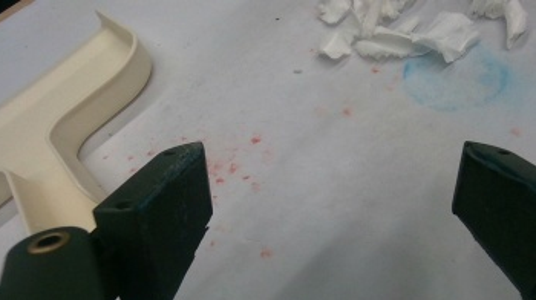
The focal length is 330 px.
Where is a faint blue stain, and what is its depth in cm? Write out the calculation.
Position in the image: (458, 86)
Edges: (405, 87), (510, 71)
Apparent size = sqrt((510 - 405)**2 + (87 - 71)**2) = 106 px
True size ~ 4.6 cm
Depth = focal length * true size / apparent size = 330 * 4.6 / 106 = 14.3 cm
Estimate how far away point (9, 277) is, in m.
0.06
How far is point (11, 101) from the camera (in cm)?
22.7
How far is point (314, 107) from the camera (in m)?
0.16
